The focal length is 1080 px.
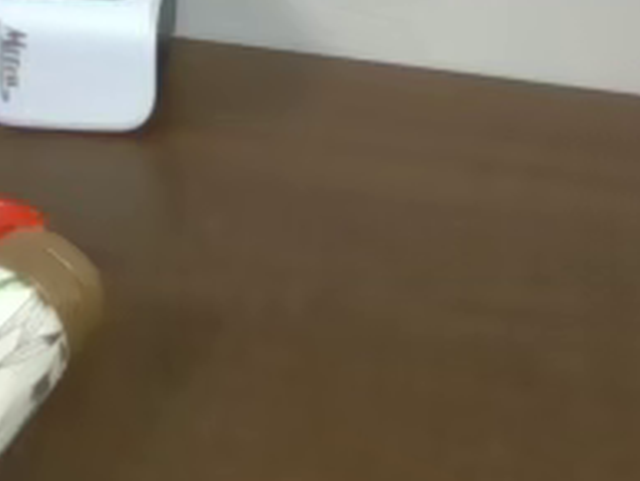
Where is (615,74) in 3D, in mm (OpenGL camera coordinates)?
(170, 95, -610)

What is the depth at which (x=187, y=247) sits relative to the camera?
46.0 cm

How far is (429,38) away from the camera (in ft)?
2.043

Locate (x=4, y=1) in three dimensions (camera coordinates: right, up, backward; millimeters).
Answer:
(-153, 117, -521)

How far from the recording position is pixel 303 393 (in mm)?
383

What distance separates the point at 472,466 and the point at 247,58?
345 millimetres

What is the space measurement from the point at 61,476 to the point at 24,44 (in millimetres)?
251

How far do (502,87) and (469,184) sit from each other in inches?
4.67

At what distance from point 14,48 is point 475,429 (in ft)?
0.972

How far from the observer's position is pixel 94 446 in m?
0.356

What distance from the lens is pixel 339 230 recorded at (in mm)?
475

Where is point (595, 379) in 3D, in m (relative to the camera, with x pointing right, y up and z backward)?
(0.101, -0.050, -0.395)

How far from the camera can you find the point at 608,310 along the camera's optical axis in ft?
1.418

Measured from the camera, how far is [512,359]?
0.404m

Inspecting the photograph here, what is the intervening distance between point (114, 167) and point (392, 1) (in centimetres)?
20.2

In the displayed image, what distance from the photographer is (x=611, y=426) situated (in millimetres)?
374

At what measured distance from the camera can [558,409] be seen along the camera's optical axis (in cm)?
38.1

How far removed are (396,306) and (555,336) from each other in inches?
2.47
